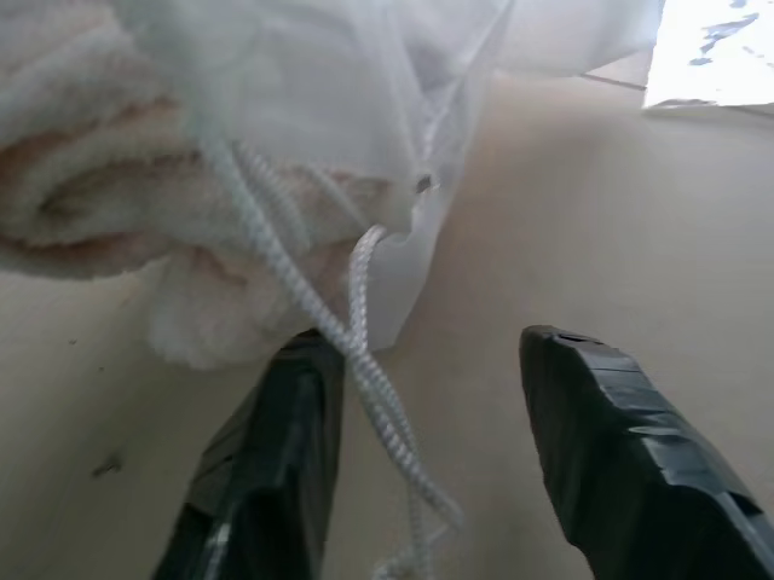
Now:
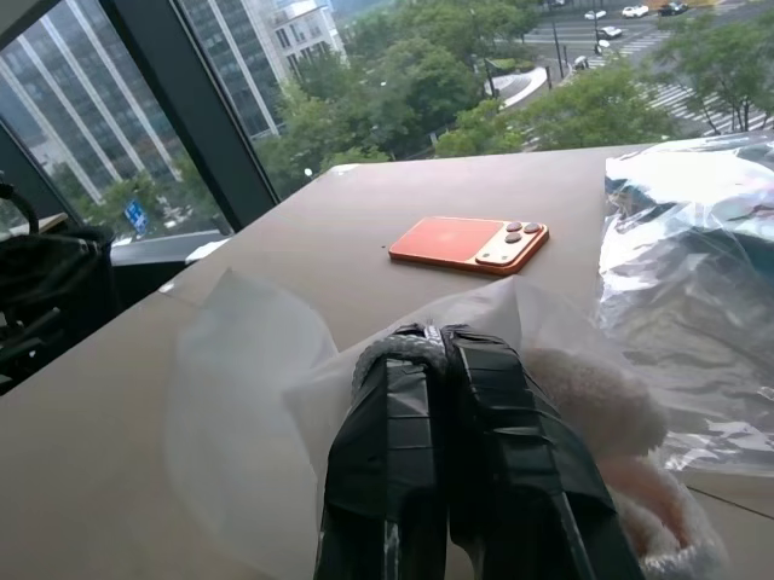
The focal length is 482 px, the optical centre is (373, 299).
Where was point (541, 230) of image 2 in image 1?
out of view
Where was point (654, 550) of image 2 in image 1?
moved
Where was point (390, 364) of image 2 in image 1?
on the gripper
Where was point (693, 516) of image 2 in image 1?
moved
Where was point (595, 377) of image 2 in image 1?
moved
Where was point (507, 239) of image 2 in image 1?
out of view
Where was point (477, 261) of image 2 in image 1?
out of view
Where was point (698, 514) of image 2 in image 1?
moved
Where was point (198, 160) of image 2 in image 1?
out of view
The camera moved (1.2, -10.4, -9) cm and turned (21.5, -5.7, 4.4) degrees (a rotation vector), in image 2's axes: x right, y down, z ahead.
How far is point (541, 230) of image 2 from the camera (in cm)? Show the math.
Match in image 1: out of view, so can't triangulate
Estimated depth ~ 37.0 cm
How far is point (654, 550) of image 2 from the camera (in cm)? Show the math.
Match in image 1: it moved, so can't triangulate
Estimated depth ~ 8.6 cm
